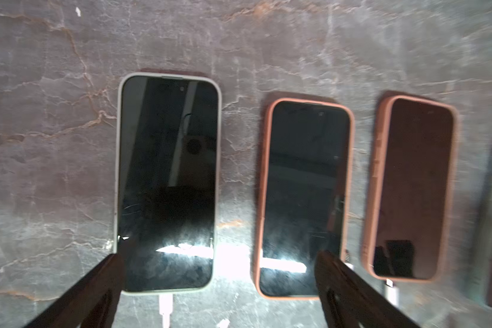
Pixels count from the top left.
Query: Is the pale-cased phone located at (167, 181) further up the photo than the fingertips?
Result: Yes.
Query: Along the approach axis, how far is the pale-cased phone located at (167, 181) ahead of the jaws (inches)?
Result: 2.4 in.
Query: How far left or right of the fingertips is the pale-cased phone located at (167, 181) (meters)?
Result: 0.039 m left.
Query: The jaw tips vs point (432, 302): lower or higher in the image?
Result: Higher.
